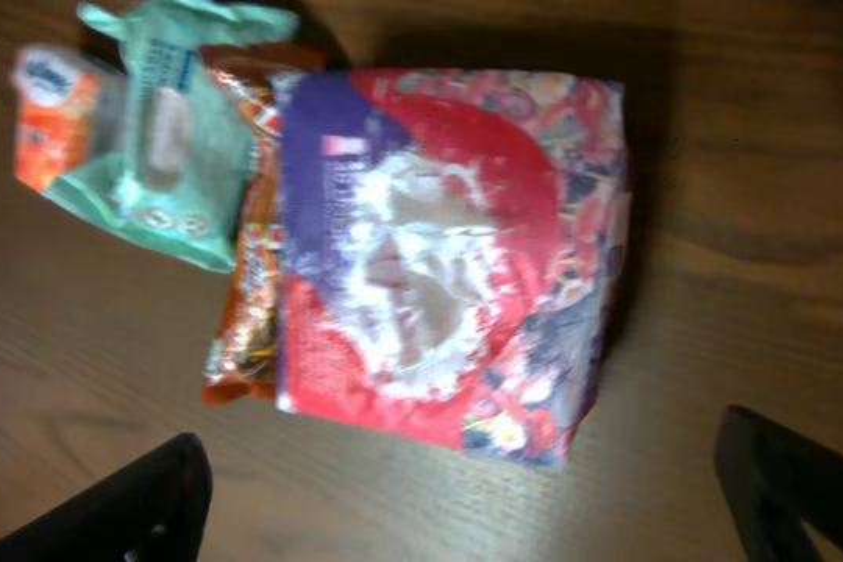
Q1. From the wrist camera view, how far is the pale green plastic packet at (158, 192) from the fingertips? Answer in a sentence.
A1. The gap between the jaw tips and the pale green plastic packet at (158, 192) is about 18.8cm.

